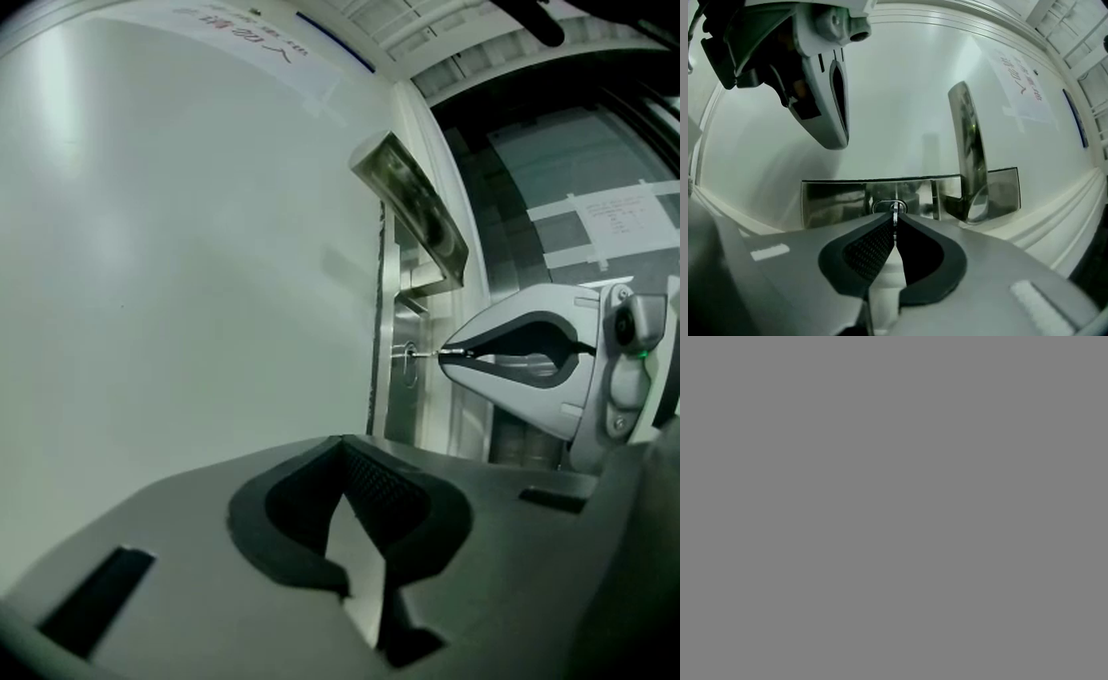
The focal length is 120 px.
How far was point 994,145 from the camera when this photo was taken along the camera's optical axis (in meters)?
0.155

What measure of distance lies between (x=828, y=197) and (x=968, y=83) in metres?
0.295

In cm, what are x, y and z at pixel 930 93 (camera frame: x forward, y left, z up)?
(16.7, -5.2, 11.8)

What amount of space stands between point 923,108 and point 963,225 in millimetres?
172

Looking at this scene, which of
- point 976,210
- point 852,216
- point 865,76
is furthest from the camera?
point 865,76

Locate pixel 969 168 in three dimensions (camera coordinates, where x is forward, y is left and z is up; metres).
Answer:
(0.088, -0.057, -0.002)

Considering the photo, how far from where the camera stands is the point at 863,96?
0.166m

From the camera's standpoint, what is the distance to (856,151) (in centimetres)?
15.4

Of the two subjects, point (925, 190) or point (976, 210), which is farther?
point (925, 190)

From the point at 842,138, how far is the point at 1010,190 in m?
0.235

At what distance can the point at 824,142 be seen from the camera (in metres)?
0.098

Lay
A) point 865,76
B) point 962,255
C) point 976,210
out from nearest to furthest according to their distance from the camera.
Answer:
point 962,255 < point 976,210 < point 865,76

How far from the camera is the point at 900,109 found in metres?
0.163

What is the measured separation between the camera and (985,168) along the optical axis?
0.264ft

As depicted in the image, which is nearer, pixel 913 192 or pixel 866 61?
pixel 913 192

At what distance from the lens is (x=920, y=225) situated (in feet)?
0.288

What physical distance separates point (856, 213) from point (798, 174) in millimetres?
105

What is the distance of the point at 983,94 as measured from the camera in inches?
6.59

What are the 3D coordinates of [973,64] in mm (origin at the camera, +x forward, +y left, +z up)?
(178, -165, 223)

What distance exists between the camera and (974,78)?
0.172 m

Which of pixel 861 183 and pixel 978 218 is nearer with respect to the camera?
pixel 978 218

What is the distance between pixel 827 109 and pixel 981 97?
238 millimetres

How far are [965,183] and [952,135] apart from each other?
0.301 ft
